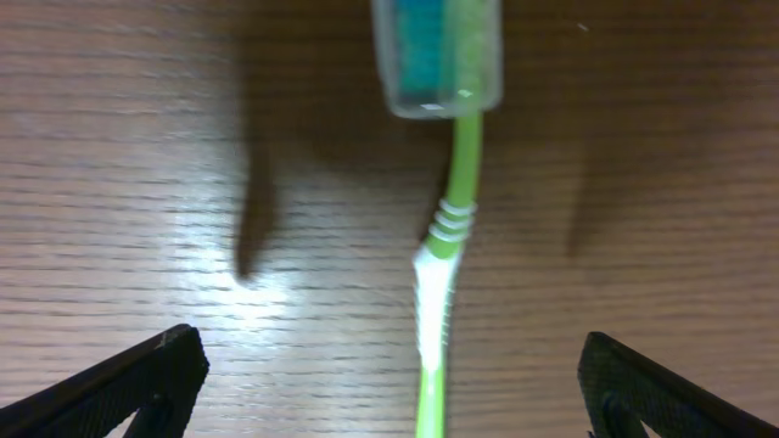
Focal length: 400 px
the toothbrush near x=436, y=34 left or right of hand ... right
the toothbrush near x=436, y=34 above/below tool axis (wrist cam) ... up 7.2 centimetres
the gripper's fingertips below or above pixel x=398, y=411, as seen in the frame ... above
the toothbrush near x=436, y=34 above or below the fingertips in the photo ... above
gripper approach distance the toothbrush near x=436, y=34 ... 2.4 centimetres
